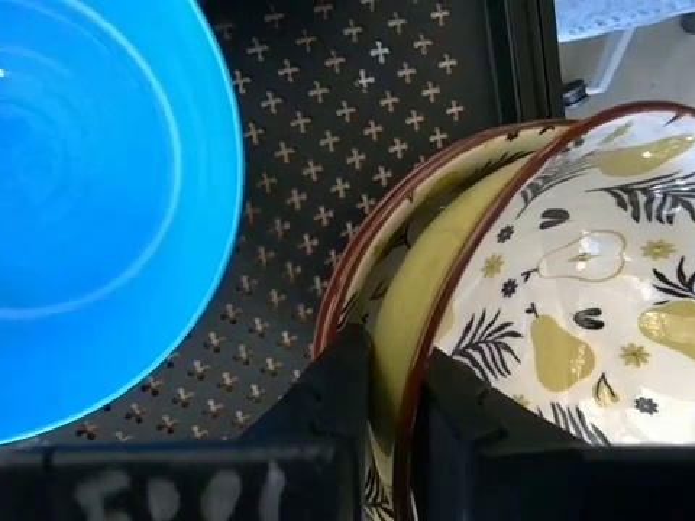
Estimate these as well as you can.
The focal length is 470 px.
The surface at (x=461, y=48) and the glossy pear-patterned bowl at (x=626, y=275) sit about 9.4 cm from each other.
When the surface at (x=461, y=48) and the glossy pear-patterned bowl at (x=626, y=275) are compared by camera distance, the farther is the surface at (x=461, y=48).
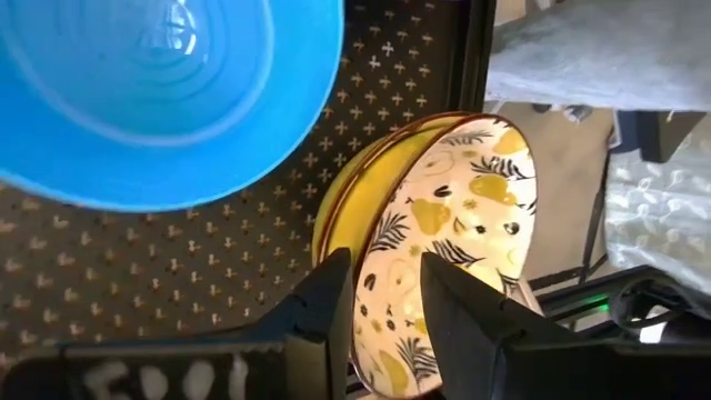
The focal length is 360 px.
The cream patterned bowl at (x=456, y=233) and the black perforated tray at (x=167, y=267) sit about 14.1 cm from each other.
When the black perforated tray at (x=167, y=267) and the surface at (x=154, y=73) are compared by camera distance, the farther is the black perforated tray at (x=167, y=267).
